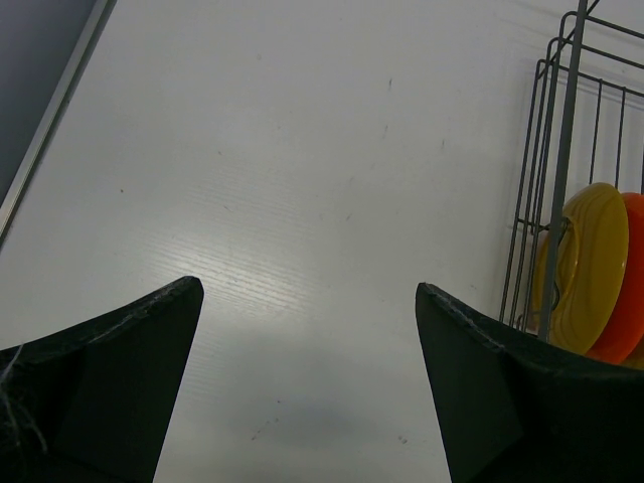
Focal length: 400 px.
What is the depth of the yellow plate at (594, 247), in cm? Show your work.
True span ≈ 4.7 cm
Edges: (556, 264), (624, 272)
Span in pixels = sqrt((624 - 556)^2 + (272 - 264)^2) = 68 px
Distance from the camera = focal length * true span / span in pixels = 400 * 4.7 / 68 = 27.6 cm
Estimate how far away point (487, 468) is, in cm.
8.6
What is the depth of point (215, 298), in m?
0.36
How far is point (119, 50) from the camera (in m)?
0.39
